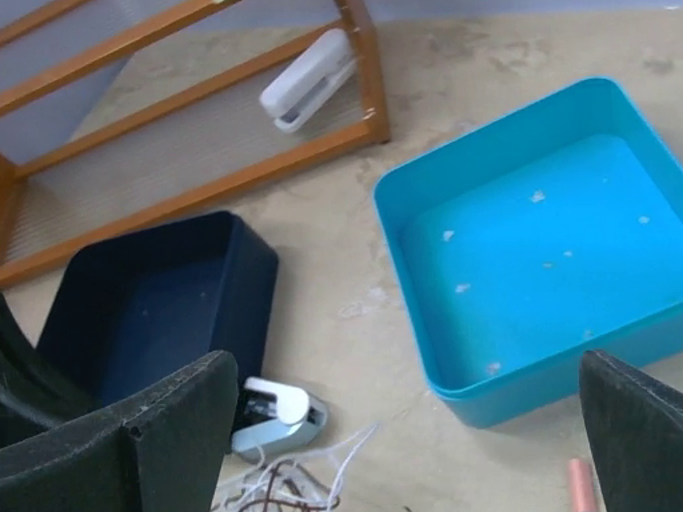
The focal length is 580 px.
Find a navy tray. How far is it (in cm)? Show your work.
Location: (163, 298)
Endpoints: (44, 327), (273, 290)
Size in the image = √((273 − 44)² + (327 − 290)²) = 232 px
Actual size ≈ 19.8 cm
Depth = focal length × actual size / size in the image = 580 × 19.8 / 232 = 49.5 cm
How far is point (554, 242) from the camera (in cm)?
40.6
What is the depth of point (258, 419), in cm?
40.8
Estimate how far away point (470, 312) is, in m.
0.40
